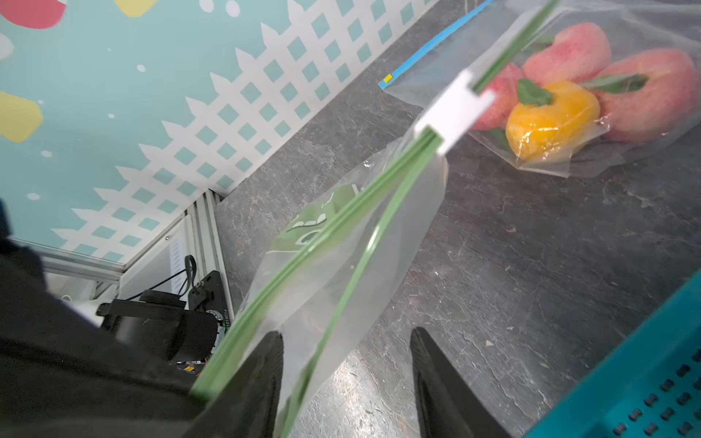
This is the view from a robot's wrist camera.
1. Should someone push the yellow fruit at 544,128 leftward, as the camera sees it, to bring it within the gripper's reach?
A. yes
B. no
A
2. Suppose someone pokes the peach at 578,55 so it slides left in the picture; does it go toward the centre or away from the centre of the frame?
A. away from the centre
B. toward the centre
B
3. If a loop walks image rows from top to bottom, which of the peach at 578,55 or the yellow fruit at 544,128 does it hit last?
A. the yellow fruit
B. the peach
A
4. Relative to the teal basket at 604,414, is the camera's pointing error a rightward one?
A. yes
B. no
B
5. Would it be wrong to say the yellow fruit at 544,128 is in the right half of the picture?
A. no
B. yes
A
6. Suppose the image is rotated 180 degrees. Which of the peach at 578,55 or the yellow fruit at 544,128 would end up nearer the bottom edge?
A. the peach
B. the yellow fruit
A
